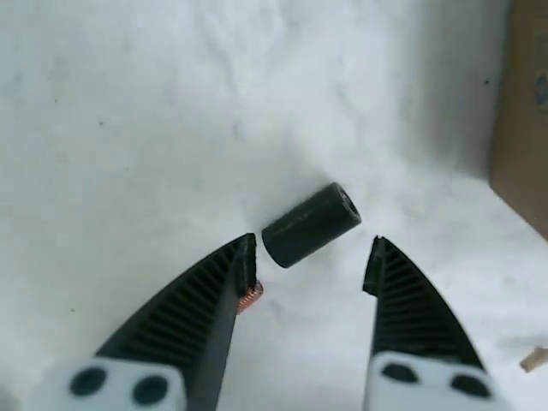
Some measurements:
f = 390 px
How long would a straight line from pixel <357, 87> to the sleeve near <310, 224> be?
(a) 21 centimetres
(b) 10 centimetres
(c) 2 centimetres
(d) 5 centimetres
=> d
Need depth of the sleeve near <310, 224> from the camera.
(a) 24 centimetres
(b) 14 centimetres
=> b
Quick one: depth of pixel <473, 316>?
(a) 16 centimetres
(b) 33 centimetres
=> a
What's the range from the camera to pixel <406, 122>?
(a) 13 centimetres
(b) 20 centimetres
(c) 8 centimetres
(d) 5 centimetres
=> a
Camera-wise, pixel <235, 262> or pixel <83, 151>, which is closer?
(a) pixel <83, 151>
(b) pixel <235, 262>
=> b
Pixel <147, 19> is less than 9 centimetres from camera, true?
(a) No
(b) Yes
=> a
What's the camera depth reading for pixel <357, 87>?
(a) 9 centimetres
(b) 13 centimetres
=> b
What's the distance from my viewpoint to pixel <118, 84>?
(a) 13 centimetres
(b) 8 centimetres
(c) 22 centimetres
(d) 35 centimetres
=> a
